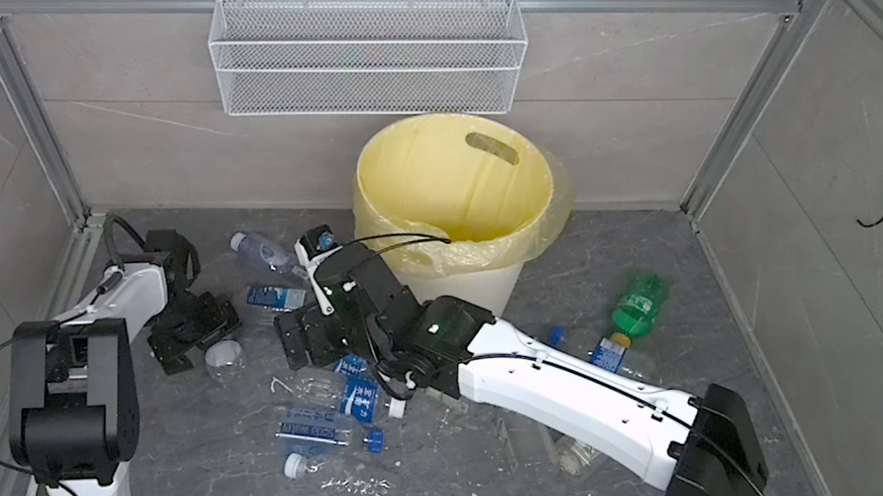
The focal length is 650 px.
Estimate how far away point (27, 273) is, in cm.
96.9
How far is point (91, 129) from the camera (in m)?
1.129
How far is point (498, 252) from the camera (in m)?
0.774
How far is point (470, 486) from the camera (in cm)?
89.3
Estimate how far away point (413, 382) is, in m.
0.568
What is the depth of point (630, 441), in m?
0.481
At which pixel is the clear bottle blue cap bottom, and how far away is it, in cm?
(304, 422), 88.5 cm
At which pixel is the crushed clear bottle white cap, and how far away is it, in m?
(297, 467), 0.880 m
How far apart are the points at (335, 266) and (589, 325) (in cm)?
61.5
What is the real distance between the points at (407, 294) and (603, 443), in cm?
21.3
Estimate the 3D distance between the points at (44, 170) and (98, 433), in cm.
76.6
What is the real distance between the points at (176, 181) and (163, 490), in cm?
56.5
